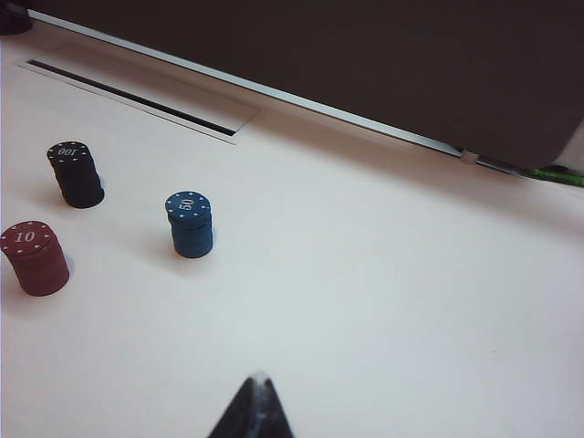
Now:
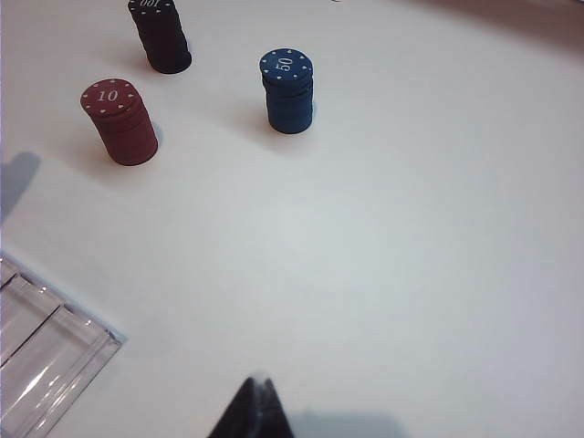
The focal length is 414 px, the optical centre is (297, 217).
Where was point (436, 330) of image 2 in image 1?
[318, 424]
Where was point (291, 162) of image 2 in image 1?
[194, 283]
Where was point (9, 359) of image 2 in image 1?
out of view
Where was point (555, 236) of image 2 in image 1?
[407, 332]
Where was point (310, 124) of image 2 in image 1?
[212, 247]
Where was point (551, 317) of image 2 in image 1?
[408, 400]
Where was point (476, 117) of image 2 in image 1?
[345, 237]
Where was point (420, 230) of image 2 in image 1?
[304, 335]
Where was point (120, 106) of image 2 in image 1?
[37, 246]
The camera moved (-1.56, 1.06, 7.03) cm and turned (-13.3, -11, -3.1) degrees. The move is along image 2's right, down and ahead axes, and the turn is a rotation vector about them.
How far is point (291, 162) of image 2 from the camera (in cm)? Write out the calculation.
Same point in image 1: (194, 283)
Lens distortion: small
Without the rotation = (194, 283) rotated by (13.3, 11, 3.1) degrees = (276, 182)
Disparity in y = 182 - 162 = 20 px
Pixels from centre = 182 - 217 = -35 px
Depth = (focal length * move down - pixels from centre * move ahead) / disparity = (414 * 1.06 - (-35) * 7.03) / 20 = (438.84 - (-246.05)) / 20 = 684.89 / 20 = 34.2 cm
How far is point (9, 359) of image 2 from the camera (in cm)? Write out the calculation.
Same point in image 1: out of view, so can't triangulate
Depth ≈ 25.1 cm
